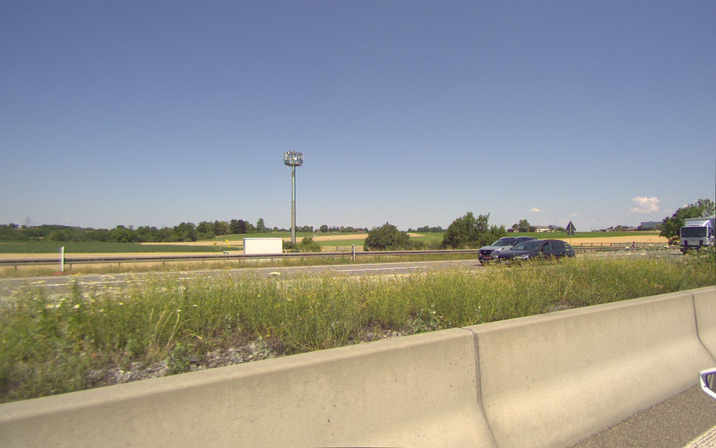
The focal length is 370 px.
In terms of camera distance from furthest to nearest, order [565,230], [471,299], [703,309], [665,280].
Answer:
[565,230], [665,280], [703,309], [471,299]

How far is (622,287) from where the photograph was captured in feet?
18.0

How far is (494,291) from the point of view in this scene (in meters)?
3.51

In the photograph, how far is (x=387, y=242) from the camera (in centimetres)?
7429

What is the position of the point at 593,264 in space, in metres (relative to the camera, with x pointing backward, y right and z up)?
(-6.11, 3.87, -0.61)

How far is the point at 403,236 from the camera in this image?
73255mm

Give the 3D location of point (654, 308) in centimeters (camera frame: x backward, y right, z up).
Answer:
(-377, 301, -81)

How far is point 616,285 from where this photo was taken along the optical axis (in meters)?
4.95

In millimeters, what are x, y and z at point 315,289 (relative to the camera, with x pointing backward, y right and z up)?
(-3609, -443, -594)

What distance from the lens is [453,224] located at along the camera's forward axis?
60871 millimetres

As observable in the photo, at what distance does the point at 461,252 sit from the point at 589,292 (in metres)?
26.5

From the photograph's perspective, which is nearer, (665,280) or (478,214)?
(665,280)

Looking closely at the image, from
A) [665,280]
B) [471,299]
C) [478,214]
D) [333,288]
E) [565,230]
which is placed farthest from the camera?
[478,214]

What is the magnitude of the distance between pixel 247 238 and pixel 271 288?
21341 mm

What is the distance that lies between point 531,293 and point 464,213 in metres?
61.1

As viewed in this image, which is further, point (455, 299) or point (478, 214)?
point (478, 214)

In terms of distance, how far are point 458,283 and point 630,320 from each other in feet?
5.24

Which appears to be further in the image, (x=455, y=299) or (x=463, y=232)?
(x=463, y=232)

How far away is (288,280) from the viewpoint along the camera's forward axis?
3.81 m

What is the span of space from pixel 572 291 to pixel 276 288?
440 centimetres

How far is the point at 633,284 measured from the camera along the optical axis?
5.03m

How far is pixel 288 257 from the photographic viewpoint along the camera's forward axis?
23125 mm

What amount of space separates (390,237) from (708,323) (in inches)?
2789
